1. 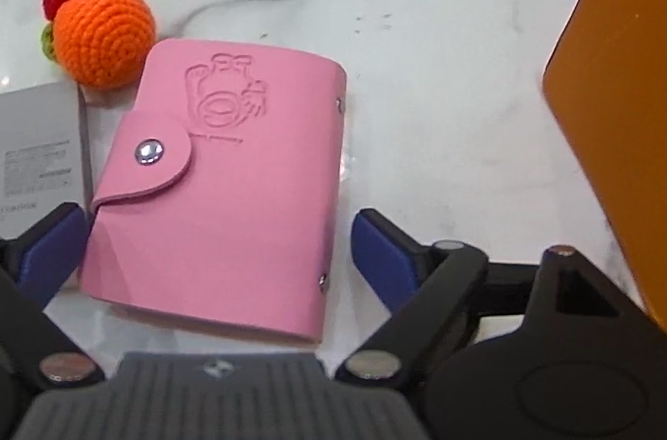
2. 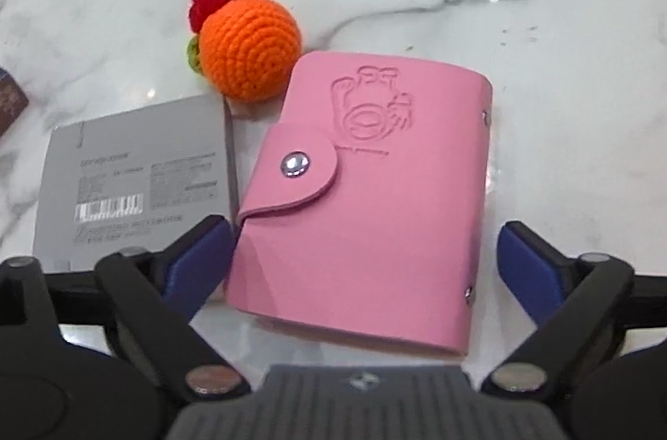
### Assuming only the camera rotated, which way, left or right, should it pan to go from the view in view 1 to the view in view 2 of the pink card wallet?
left

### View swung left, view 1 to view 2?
yes

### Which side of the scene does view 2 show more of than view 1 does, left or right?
left

